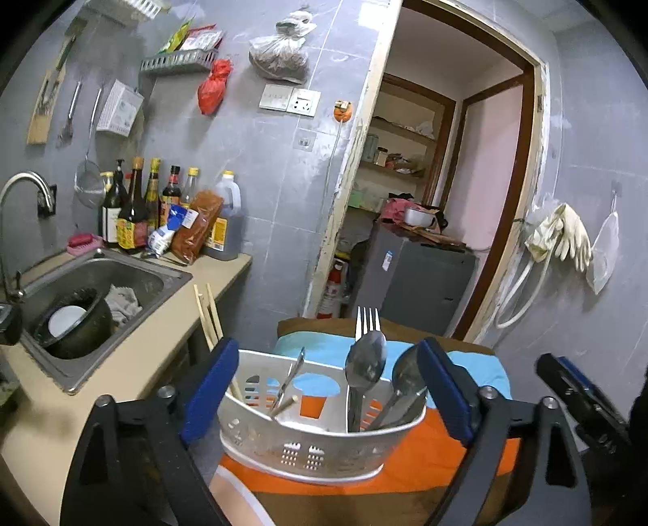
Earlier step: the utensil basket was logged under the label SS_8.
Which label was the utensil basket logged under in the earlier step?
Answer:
SS_8
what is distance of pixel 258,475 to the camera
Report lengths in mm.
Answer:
about 192 mm
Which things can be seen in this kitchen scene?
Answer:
There is a sink with a faucet, a counter with bottles, a plastic basket of utensils, chopsticks, white gloves on the wall and a doorway to another room.
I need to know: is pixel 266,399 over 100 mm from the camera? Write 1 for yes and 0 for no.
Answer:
1
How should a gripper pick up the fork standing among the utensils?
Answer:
Grip it gently by the exposed upper part and lift it straight up so it clears the other utensils.
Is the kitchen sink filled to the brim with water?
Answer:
No, it isn't.
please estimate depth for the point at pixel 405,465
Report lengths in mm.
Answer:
about 231 mm
